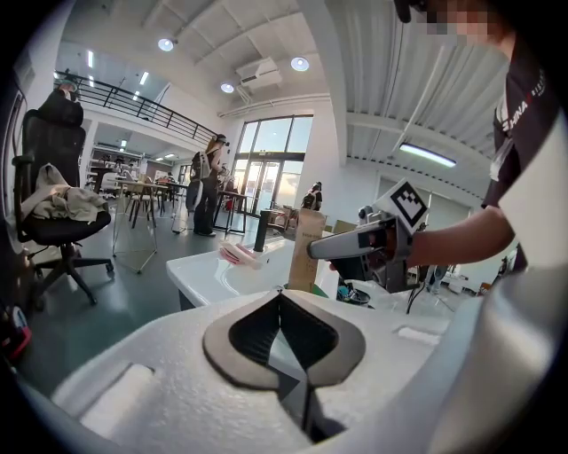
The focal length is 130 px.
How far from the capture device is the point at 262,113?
4756 millimetres

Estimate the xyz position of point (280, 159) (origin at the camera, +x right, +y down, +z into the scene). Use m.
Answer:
(-0.084, -2.496, 4.784)

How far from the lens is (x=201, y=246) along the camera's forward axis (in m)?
1.55

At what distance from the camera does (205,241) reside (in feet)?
5.67

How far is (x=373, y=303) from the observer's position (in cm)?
153.0

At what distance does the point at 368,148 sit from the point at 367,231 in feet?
12.27

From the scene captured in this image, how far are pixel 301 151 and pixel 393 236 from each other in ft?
16.68

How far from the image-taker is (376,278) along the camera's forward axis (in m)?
0.17

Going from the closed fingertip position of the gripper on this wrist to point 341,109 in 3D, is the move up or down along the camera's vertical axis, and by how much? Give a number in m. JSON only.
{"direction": "up", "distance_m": 1.820}

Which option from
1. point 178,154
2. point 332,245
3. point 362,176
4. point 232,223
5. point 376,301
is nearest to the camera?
point 332,245

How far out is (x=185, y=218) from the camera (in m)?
2.57

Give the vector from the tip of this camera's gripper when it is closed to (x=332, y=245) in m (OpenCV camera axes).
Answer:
(0.058, -0.026, 0.060)

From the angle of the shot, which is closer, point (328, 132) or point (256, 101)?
point (328, 132)

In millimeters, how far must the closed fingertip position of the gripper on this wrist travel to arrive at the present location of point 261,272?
315

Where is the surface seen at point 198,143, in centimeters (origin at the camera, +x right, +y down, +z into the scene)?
(-362.1, -353.5, 471.1)

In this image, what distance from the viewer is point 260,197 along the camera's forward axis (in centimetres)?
514.0

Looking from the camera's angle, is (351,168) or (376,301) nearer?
(376,301)

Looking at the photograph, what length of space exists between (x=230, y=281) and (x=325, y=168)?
13.981ft

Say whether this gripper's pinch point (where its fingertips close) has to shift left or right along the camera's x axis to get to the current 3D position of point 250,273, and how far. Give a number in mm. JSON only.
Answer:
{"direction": "left", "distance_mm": 102}

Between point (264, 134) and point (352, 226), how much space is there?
16.415 feet

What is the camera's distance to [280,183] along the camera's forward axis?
4.83 metres

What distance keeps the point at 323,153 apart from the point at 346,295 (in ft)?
12.96

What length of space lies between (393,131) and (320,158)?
2.45 metres

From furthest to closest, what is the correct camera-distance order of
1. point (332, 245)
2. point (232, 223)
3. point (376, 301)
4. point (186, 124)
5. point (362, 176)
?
point (186, 124), point (362, 176), point (232, 223), point (376, 301), point (332, 245)

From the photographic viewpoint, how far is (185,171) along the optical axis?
5421 millimetres

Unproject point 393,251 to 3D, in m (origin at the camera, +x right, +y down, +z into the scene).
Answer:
(0.155, 0.037, 0.153)

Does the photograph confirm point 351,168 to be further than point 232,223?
Yes
